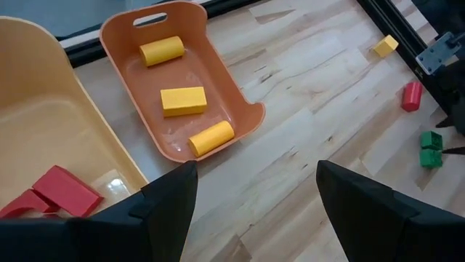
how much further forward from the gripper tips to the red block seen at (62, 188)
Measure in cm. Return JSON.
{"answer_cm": 11.9}
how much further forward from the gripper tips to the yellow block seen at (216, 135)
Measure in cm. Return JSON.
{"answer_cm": 20.8}
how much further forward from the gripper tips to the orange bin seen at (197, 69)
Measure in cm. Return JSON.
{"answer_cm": 29.1}
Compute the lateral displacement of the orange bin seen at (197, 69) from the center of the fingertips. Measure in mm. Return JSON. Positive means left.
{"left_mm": 70}
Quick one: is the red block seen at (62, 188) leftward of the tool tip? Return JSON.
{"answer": true}
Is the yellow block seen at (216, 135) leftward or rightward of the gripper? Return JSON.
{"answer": "left"}
